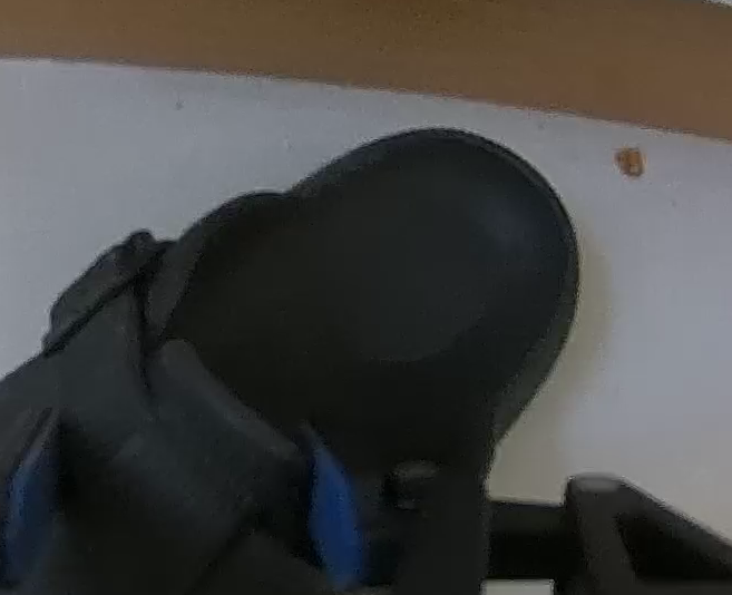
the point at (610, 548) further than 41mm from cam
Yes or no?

Yes.

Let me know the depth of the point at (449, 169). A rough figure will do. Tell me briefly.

231mm, roughly.

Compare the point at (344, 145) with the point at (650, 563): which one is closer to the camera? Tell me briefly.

Pretty sure it's the point at (650, 563).

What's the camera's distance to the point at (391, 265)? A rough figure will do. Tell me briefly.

About 215mm from the camera.

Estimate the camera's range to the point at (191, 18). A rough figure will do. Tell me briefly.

The point at (191, 18) sits about 260mm away.

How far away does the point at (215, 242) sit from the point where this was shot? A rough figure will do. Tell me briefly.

Around 174mm.

